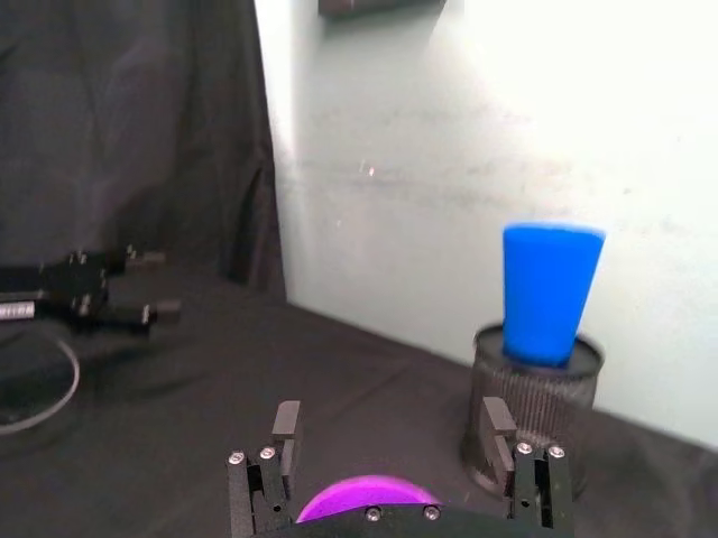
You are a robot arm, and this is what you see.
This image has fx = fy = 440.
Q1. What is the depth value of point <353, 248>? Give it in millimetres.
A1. 954 millimetres

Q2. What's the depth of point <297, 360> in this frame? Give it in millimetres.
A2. 489 millimetres

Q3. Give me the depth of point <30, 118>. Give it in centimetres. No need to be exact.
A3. 70 centimetres

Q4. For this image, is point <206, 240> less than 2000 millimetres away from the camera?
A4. yes

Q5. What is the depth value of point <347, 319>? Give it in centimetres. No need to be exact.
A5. 101 centimetres

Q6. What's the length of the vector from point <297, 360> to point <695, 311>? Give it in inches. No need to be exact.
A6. 21 inches

